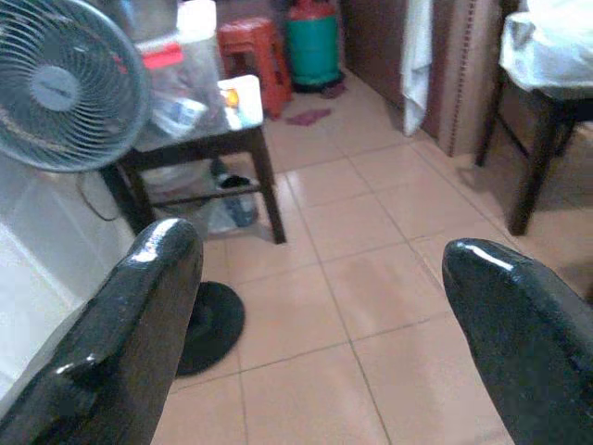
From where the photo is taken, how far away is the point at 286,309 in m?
1.003

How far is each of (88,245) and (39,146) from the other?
14.99 inches

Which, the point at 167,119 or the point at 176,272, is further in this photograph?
the point at 167,119

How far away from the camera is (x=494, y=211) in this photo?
119.1 centimetres

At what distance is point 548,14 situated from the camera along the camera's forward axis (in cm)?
85.9

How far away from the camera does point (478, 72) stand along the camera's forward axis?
1.253m

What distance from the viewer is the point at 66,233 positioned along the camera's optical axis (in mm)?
808

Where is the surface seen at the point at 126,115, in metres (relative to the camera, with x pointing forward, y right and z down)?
(0.574, -0.265, -0.164)

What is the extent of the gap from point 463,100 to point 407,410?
3.381 ft

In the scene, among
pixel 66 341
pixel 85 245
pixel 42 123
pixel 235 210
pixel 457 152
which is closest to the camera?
pixel 66 341

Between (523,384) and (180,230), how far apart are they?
0.078 m

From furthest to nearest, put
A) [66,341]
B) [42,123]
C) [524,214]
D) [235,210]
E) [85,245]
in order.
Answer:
[235,210] → [524,214] → [85,245] → [42,123] → [66,341]

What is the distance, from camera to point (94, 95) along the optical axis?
1.810ft

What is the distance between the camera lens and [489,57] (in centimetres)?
122.6

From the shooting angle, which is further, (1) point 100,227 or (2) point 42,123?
(1) point 100,227

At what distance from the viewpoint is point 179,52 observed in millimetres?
785

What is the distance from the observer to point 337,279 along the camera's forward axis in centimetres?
105.7

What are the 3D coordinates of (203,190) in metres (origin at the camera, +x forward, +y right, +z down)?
(1.154, -0.296, -0.098)

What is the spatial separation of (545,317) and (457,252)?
1.19 inches

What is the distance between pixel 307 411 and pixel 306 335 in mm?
182

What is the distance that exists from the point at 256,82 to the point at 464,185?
2.574 feet

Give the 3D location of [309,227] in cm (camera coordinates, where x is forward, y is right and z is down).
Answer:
(124.1, 2.9, 1.7)

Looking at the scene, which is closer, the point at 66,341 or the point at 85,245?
the point at 66,341
